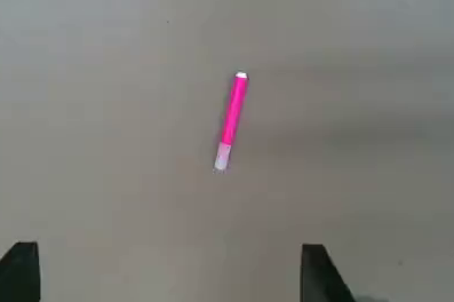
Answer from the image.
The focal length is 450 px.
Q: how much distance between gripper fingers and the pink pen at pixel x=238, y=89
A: 42.9 cm.
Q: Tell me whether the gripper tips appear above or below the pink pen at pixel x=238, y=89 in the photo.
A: Below.
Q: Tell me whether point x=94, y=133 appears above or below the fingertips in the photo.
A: Above.
